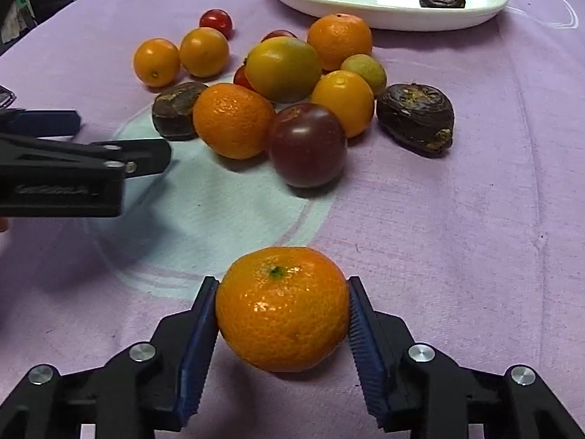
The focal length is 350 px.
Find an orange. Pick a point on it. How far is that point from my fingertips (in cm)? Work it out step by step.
Where the fingertips would meet: pixel (286, 294), depth ≈ 12.9 cm
Orange: pixel (282, 298), depth ≈ 9.7 cm
Forward = object depth − fingertip depth = 9.7 − 12.9 = -3.2 cm
Right of the fingertips ≈ -0.1 cm
Down from the fingertips ≈ -0.8 cm
Total distance = √(forward² + right² + down²) = √((-3.2)² + (-0.1)² + (-0.8)²) = 3.3 cm
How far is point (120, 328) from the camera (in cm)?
13.5
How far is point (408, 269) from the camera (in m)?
0.138
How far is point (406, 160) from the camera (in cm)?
17.6
